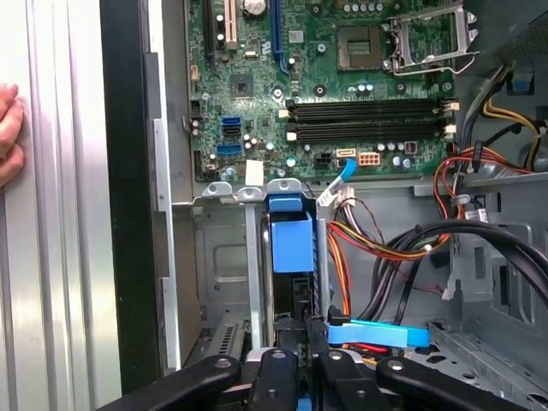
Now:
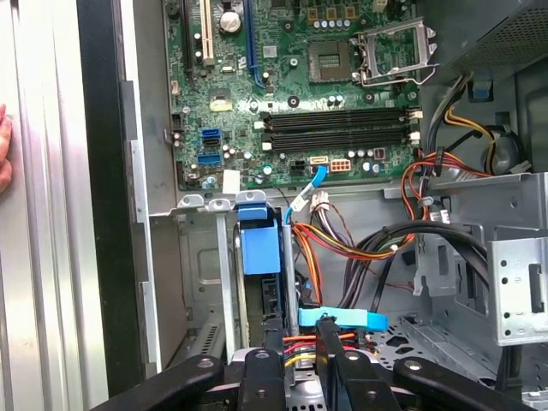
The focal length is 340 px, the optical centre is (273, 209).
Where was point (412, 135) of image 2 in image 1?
[447, 128]
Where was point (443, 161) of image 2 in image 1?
[481, 156]
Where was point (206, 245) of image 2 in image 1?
[224, 240]
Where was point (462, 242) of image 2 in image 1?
[506, 243]
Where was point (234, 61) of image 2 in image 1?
[257, 45]
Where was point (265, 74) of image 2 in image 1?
[291, 61]
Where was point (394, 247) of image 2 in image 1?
[427, 248]
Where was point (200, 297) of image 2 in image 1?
[215, 296]
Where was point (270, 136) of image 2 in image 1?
[295, 126]
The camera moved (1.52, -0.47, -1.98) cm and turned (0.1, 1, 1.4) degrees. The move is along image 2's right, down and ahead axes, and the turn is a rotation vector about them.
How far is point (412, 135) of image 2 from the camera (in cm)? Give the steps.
Match in image 1: (447, 128)
Lens distortion: small
With the camera's turn undone = (447, 128) rotated by (-0.1, -1, -1.4) degrees = (438, 125)
Parallax in x = 438 - 412 = 26 px
Pixels from centre = 438 - 273 = 165 px
Depth = (focal length · move right - pixels from centre · move ahead) / parallax = (340 · 1.52 - 165 · (-1.98)) / 26 = (516.8 - (-326.7)) / 26 = 843.5 / 26 = 32.4 cm
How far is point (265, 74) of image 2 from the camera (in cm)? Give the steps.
Match in image 1: (291, 61)
Lens distortion: small
With the camera's turn undone = (291, 61) rotated by (-0.1, -1, -1.4) degrees = (281, 61)
Parallax in x = 281 - 265 = 16 px
Pixels from centre = 281 - 273 = 8 px
Depth = (focal length · move right - pixels from centre · move ahead) / parallax = (340 · 1.52 - 8 · (-1.98)) / 16 = (516.8 - (-15.84)) / 16 = 532.64 / 16 = 33.3 cm
